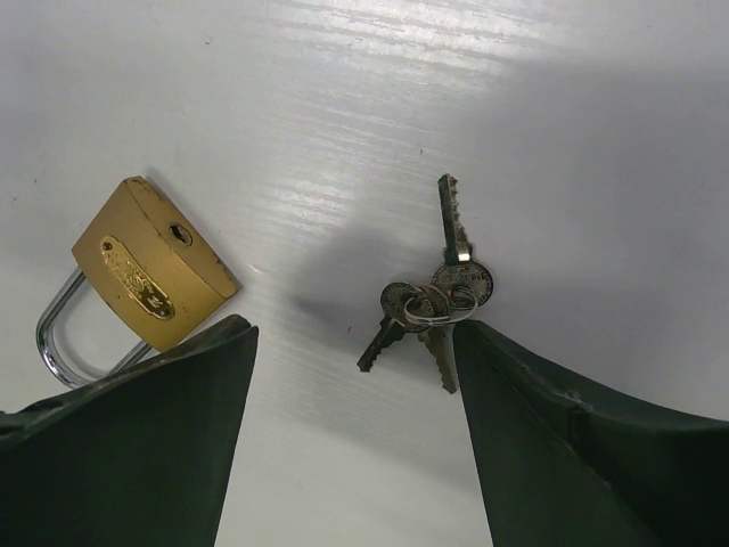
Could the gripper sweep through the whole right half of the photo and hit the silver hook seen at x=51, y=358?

no

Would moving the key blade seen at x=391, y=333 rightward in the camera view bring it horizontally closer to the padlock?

no

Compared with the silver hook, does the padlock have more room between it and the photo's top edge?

no

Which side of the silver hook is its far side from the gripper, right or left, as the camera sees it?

left

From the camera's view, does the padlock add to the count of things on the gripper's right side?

no

